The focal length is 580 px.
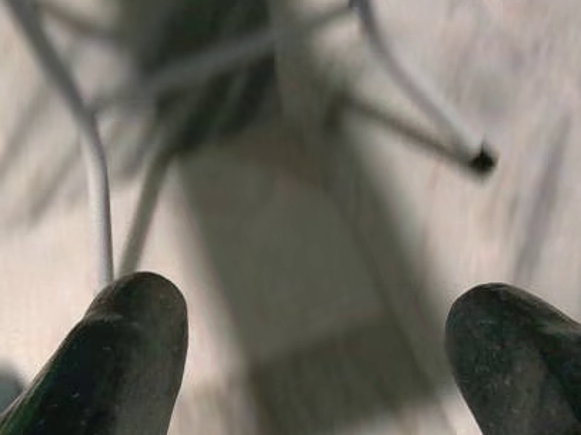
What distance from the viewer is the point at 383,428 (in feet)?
2.094

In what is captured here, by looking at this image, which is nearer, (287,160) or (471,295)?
(471,295)

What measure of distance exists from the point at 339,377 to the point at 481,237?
24.0cm

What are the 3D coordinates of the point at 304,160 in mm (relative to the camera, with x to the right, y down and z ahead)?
(19, -75, 779)

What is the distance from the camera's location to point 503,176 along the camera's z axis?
2.379 feet

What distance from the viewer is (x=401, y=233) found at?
71.5cm

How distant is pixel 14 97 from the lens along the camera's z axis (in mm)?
851

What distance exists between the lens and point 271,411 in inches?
25.89

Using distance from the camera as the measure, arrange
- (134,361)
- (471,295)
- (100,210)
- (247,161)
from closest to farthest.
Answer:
(134,361) < (471,295) < (100,210) < (247,161)

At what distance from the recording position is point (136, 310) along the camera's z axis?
0.081 m

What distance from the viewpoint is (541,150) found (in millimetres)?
732

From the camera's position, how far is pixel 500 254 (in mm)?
693

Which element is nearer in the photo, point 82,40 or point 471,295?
point 471,295

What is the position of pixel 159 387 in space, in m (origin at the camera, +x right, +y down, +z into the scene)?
(-0.019, 0.024, 0.080)

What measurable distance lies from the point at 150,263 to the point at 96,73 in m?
0.306

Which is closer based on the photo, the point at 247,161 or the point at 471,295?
the point at 471,295

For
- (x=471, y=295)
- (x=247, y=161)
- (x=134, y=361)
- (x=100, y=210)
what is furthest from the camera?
(x=247, y=161)

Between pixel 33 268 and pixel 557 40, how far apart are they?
2.491 ft

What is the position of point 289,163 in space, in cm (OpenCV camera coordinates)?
(-0.2, -7.2, 78.1)

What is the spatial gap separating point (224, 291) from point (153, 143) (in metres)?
0.240

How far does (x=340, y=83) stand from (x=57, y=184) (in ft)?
1.357

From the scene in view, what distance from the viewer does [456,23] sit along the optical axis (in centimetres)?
81.2

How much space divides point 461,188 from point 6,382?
1.990 feet
